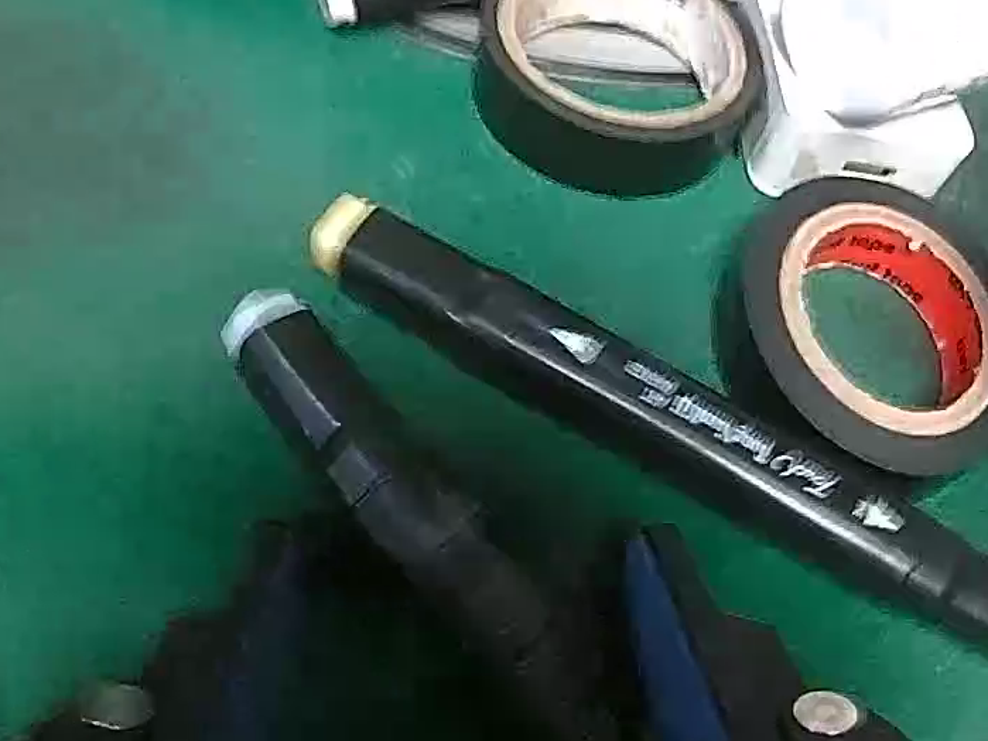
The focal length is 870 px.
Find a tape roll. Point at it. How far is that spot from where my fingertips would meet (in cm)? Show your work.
Where the fingertips would meet: pixel (466, 543), depth ~ 13.1 cm
Tape roll: pixel (604, 149), depth ~ 15.5 cm
Ahead = object depth - fingertip depth = 15.5 - 13.1 = 2.4 cm
Right of the fingertips ~ 2.5 cm
Down from the fingertips ~ -6.5 cm
Straight-line distance = sqrt(ahead**2 + right**2 + down**2) = sqrt(2.4**2 + 2.5**2 + (-6.5)**2) = 7.4 cm
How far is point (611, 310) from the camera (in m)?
0.154
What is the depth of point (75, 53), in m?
0.175
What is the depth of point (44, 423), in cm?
13.3
